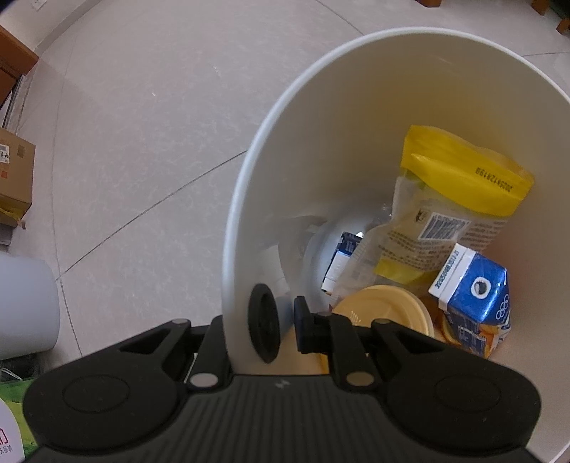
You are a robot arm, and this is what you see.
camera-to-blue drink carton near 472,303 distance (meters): 0.14
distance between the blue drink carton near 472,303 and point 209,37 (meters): 0.64
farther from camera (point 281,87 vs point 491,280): point 281,87
